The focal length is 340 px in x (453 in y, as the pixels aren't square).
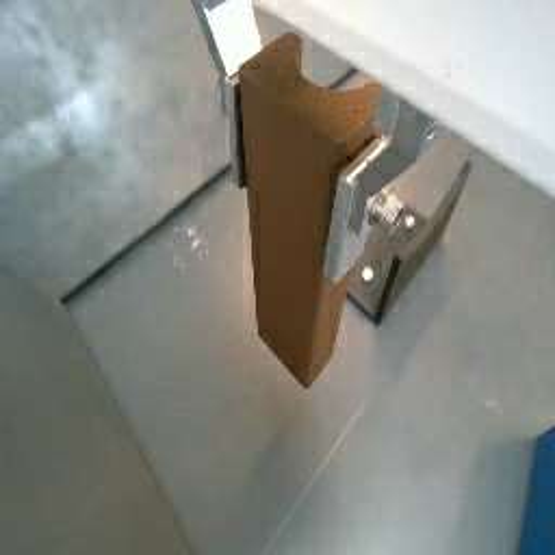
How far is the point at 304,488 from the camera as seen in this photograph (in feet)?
0.834

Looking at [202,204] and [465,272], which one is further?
[202,204]

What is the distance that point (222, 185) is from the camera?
40.8 cm

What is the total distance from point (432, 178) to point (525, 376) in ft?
0.642

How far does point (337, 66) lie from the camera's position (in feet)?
1.638

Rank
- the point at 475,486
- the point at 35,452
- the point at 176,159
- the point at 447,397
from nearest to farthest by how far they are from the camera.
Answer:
1. the point at 35,452
2. the point at 475,486
3. the point at 447,397
4. the point at 176,159

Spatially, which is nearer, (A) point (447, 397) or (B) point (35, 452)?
(B) point (35, 452)

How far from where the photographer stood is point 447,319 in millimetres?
320

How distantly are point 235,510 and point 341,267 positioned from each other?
7.11 inches

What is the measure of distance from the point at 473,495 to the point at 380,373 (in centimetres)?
9.3

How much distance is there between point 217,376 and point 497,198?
35.3 centimetres

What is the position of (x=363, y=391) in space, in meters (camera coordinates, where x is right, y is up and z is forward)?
(0.078, -0.071, 0.289)

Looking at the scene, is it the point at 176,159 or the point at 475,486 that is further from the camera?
the point at 176,159

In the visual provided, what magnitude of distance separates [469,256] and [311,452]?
0.759ft

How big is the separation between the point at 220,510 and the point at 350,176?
8.54 inches

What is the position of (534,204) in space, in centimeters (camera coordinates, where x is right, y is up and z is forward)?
(30.4, 6.5, 38.8)

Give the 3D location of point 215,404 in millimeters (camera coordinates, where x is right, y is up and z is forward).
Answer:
(-46, -78, 285)

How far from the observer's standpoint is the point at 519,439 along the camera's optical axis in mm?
269

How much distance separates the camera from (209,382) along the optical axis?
0.964 feet

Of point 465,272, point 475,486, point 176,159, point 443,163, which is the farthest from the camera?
point 443,163

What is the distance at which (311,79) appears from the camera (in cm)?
47.0

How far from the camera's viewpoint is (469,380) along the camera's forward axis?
0.292 metres

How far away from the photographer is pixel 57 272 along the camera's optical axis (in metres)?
0.323
